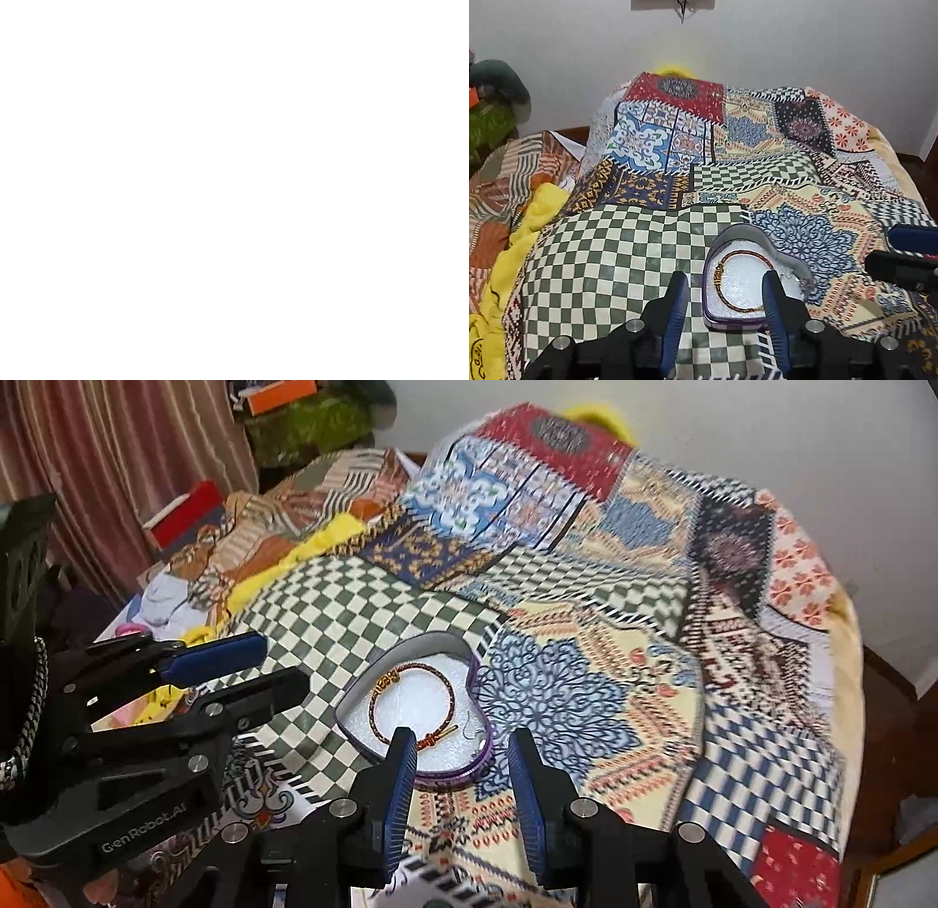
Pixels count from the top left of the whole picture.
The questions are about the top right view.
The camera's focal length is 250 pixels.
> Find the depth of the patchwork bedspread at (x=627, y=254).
I'd estimate 23.5 centimetres.
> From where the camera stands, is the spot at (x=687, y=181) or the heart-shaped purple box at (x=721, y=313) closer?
That would be the heart-shaped purple box at (x=721, y=313).
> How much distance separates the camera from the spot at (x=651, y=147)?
Estimated at 45.5 centimetres.
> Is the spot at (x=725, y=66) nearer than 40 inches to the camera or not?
no
